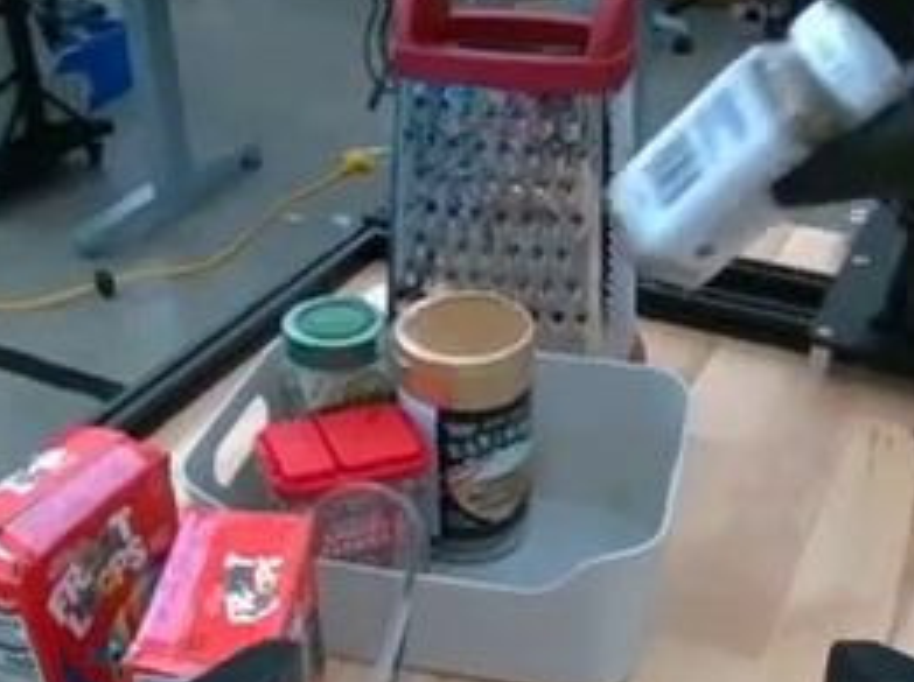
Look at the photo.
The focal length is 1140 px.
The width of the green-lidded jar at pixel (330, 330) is 42 millimetres.
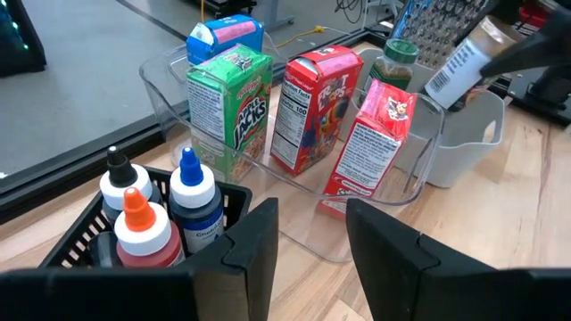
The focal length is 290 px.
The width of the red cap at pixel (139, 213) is 12 millimetres.
